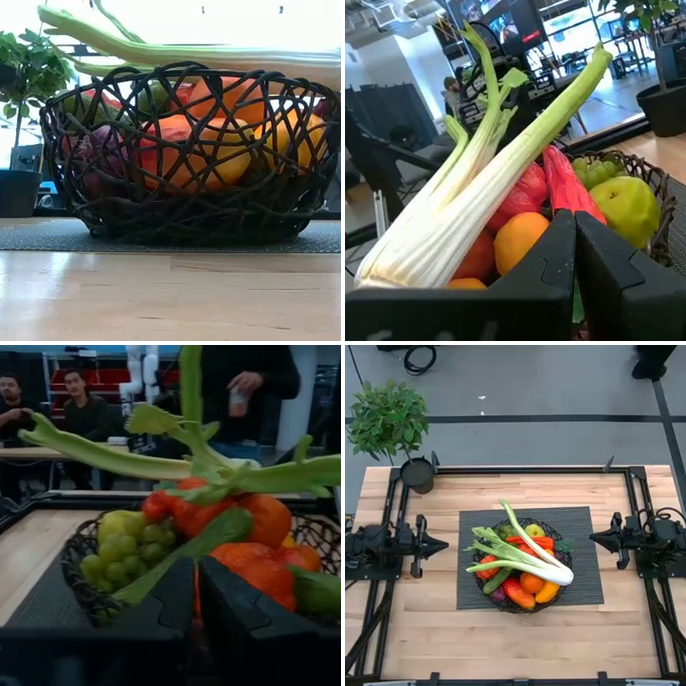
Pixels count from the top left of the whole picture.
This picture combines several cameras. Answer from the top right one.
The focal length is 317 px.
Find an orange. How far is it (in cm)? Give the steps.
Position in the image: (519, 240)
Endpoints: (495, 260), (538, 214)
Size in pixels = √((538 − 495)² + (260 − 214)²) = 63 px
True size ≈ 4.9 cm
Depth = focal length × true size / size in pixels = 317 × 4.9 / 63 = 24.7 cm
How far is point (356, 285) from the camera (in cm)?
17.8
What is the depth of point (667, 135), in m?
0.689
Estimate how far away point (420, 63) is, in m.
5.137
